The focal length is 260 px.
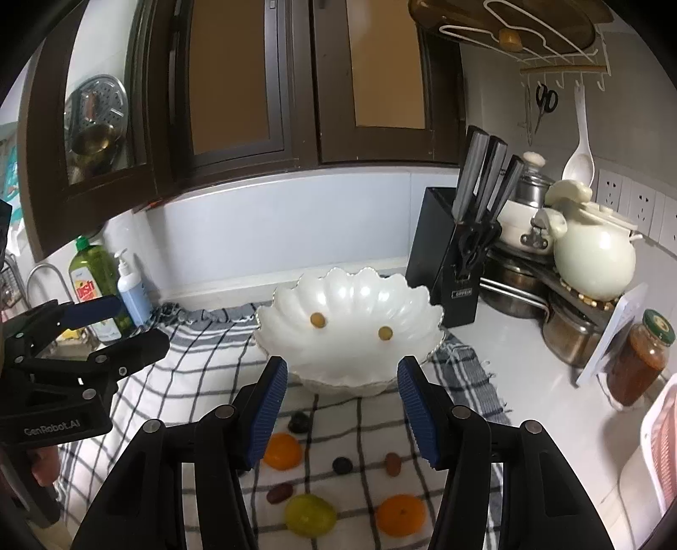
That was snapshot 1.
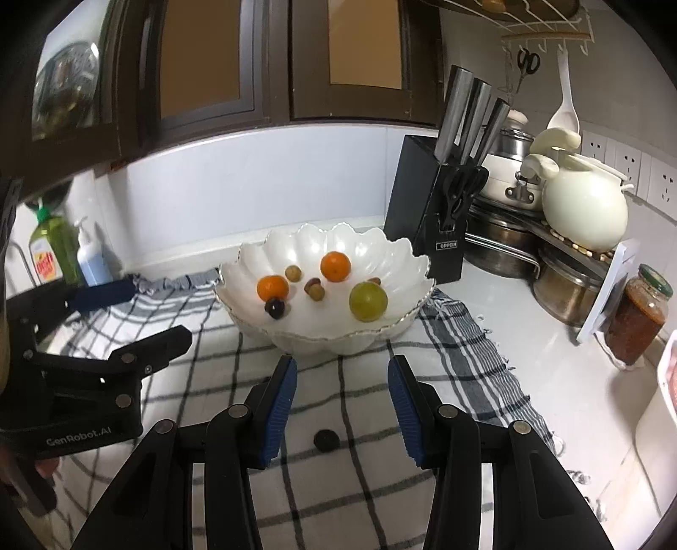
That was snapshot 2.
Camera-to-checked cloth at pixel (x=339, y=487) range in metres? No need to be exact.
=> Approximately 0.17 meters.
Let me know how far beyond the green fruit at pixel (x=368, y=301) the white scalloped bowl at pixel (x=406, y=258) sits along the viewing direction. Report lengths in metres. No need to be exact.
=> Looks like 0.07 meters.
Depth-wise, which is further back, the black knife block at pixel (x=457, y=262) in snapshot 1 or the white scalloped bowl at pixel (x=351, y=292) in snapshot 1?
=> The white scalloped bowl is more distant.
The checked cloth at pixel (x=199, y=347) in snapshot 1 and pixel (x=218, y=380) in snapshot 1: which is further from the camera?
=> The checked cloth at pixel (x=199, y=347) in snapshot 1, it's more distant.
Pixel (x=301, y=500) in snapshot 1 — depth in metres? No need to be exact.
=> I'd estimate 0.18 meters.
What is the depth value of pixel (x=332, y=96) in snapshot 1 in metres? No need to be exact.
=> Roughly 0.43 meters.
